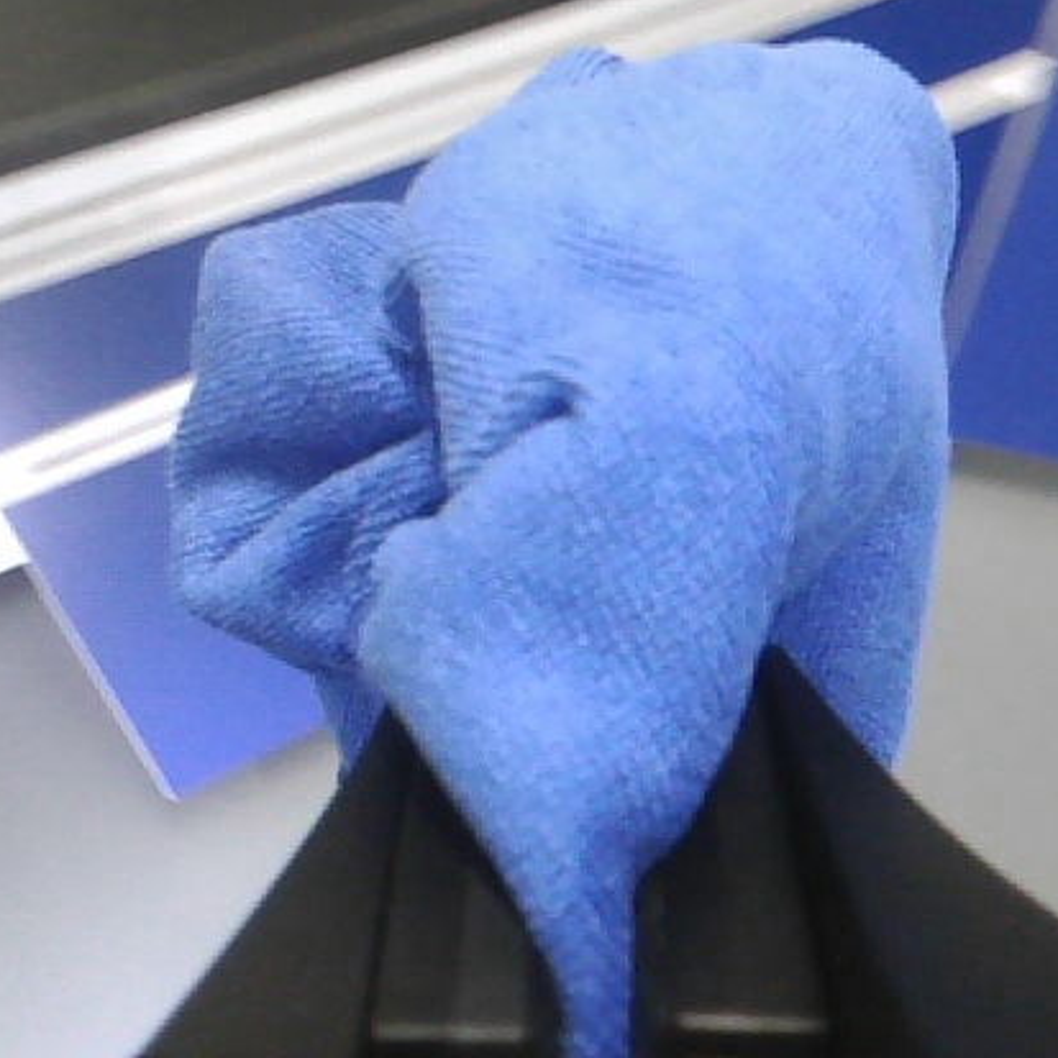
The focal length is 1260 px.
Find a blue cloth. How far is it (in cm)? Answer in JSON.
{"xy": [552, 431], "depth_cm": 9.0}
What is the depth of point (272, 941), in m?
0.075
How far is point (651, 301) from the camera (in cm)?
10.0
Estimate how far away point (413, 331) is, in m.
0.111
